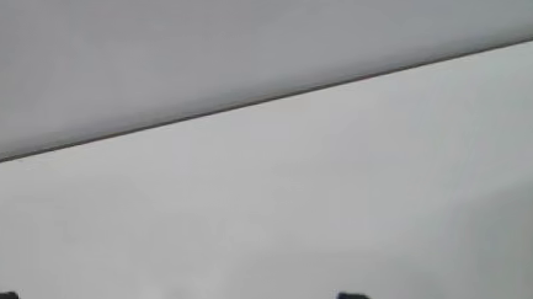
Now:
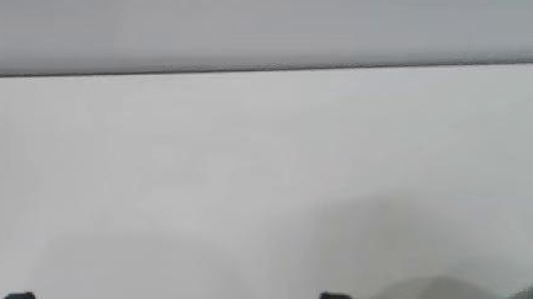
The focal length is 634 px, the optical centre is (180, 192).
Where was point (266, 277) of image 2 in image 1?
[419, 292]
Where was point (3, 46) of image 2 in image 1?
[103, 101]
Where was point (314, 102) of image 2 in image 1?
[448, 86]
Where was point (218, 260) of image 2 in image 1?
[359, 280]
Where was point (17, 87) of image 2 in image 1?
[124, 138]
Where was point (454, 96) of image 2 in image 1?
out of view
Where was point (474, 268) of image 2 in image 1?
out of view
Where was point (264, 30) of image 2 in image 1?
[370, 22]
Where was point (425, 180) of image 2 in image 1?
out of view
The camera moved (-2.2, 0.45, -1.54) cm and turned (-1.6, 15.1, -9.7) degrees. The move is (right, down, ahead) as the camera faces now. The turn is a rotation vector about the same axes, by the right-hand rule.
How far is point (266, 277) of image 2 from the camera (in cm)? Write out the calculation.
Match in image 1: (419, 292)
Lens distortion: small
Without the rotation = (419, 292) rotated by (1.6, -15.1, 9.7) degrees = (225, 292)
Shift in x = 225 - 266 = -41 px
Pixels from centre = 225 - 180 = 45 px
Depth = (focal length * move right - pixels from centre * move ahead) / shift = (634 * (-2.2) - 45 * (-1.54)) / (-41) = (-1394.8 - (-69.3)) / (-41) = -1325.5 / (-41) = 32.3 cm
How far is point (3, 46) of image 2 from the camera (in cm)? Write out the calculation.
Match in image 1: (103, 101)
Lens distortion: small
Without the rotation = (103, 101) rotated by (1.6, -15.1, 9.7) degrees = (-57, 49)
Shift in x = -57 - 3 = -60 px
Pixels from centre = -57 - 180 = -237 px
Depth = (focal length * move right - pixels from centre * move ahead) / shift = (634 * (-2.2) - (-237) * (-1.54)) / (-60) = (-1394.8 - 364.98) / (-60) = -1759.78 / (-60) = 29.3 cm
